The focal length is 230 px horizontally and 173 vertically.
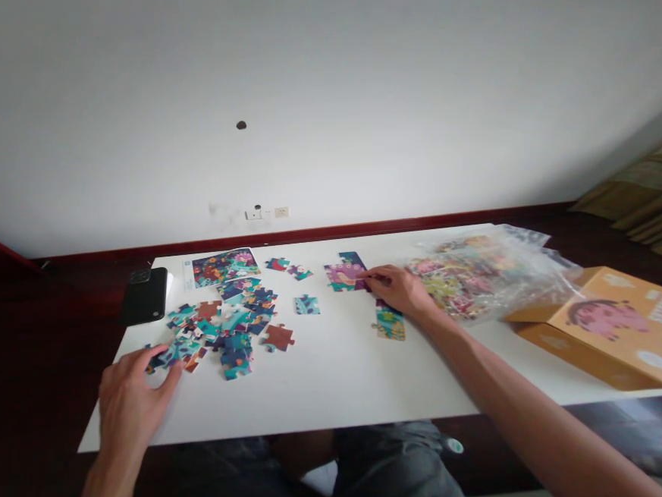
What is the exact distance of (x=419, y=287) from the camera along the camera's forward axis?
481 millimetres

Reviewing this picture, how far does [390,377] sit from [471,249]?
0.38 m

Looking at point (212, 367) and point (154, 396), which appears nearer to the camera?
point (154, 396)

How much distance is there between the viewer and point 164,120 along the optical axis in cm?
109.0

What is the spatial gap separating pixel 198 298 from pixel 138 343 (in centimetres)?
14.8

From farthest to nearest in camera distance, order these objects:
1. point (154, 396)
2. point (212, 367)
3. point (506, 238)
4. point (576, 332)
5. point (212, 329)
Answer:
point (506, 238) → point (576, 332) → point (212, 329) → point (212, 367) → point (154, 396)

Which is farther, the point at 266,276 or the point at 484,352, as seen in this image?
the point at 266,276

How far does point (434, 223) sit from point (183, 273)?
1.75 m

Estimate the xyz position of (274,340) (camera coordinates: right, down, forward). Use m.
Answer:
(-0.098, 0.212, 0.401)

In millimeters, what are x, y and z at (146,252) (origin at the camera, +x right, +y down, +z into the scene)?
(-1305, 40, 1400)

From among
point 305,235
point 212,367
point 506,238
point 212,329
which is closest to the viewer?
point 212,367

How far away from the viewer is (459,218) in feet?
6.33

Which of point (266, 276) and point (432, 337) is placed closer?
point (432, 337)

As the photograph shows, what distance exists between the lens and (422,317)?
1.447ft

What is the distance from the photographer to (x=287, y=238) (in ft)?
5.33

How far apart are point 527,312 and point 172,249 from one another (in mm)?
1681

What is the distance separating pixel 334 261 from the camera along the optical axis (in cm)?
58.0

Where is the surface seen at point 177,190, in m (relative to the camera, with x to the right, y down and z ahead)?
(-0.889, -0.454, 1.190)

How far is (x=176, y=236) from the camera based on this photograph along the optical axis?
135.1 centimetres

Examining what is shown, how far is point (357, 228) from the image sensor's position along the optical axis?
5.503 ft

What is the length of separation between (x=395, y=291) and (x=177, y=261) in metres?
0.51

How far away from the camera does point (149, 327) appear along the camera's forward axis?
0.38m

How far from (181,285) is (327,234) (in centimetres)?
129.8
